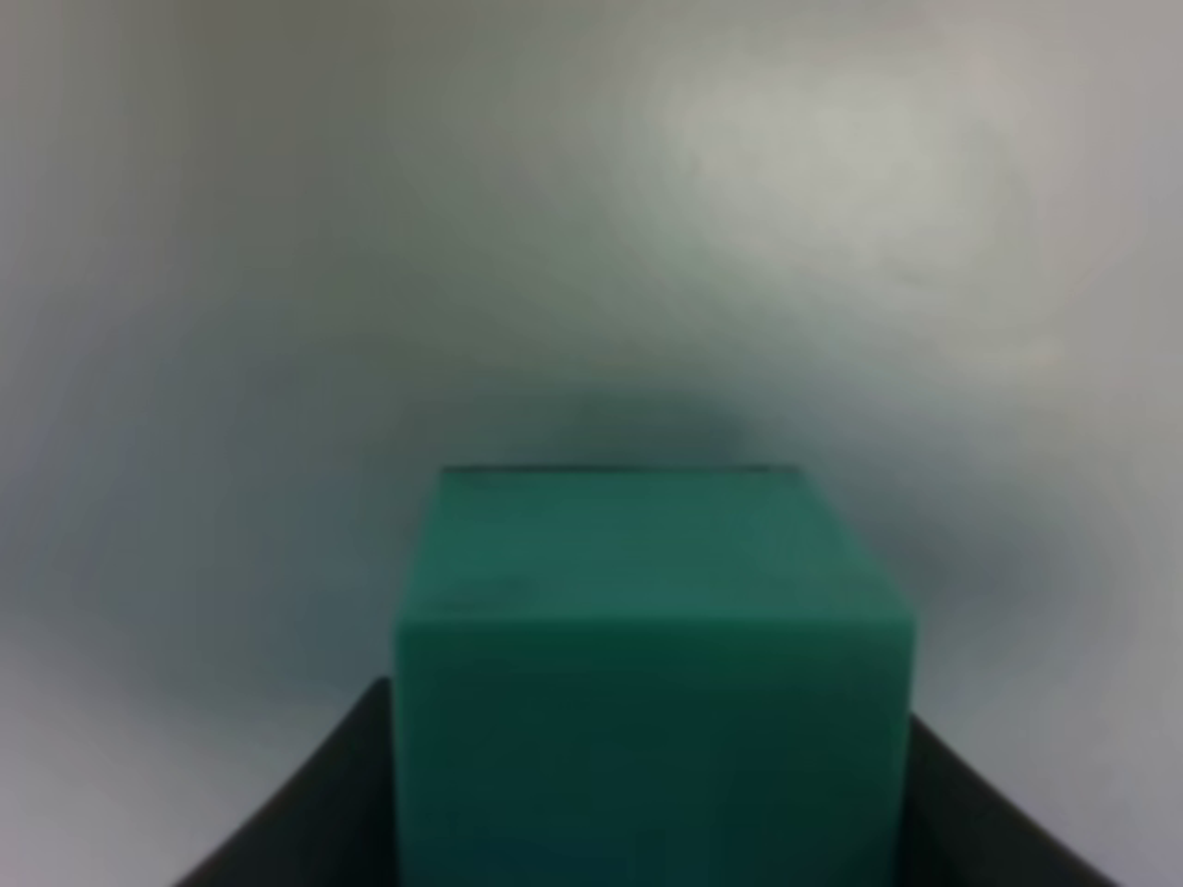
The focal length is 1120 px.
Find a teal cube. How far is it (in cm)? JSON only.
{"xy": [653, 684], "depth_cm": 8.9}
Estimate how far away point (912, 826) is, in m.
0.094
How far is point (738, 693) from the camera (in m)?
0.090
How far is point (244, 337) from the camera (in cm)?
13.4
